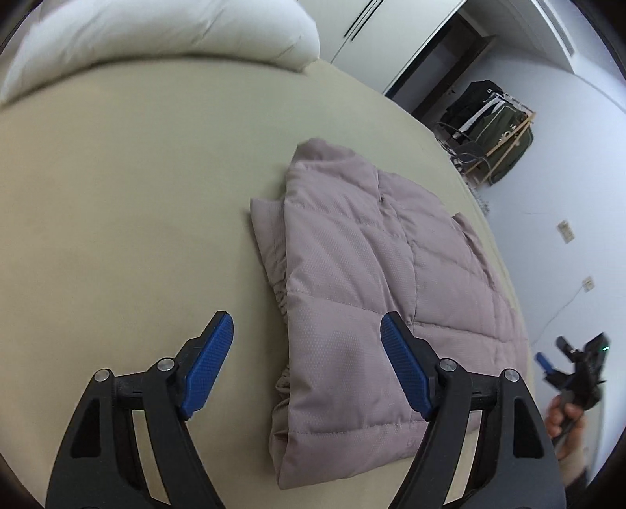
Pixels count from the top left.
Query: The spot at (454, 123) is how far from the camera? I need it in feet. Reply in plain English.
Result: Judging by eye, the spot at (454, 123) is 6.2 feet from the camera.
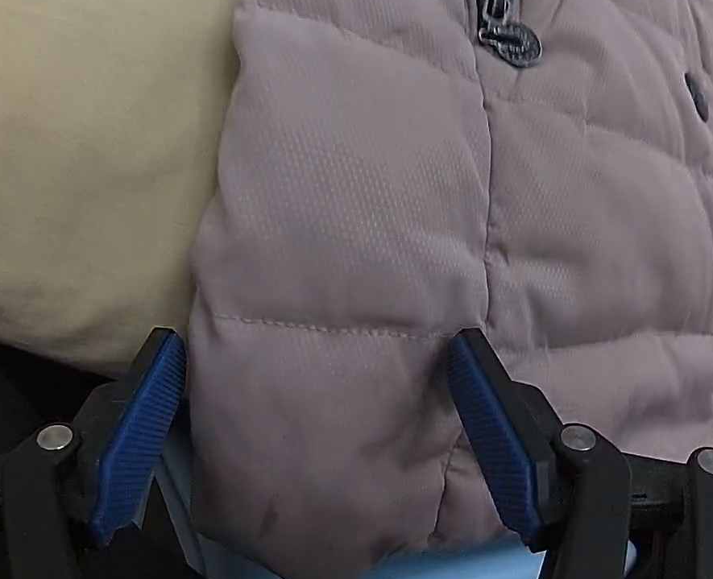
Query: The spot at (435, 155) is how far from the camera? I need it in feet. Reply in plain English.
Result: Judging by eye, the spot at (435, 155) is 0.4 feet from the camera.
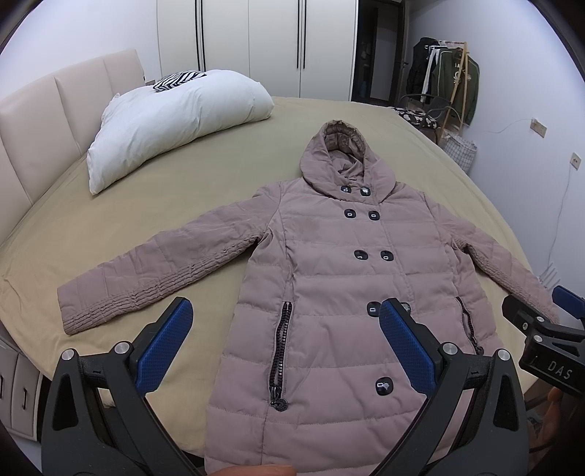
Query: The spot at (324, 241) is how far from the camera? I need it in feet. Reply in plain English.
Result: Judging by eye, the spot at (324, 241) is 1.4 feet from the camera.
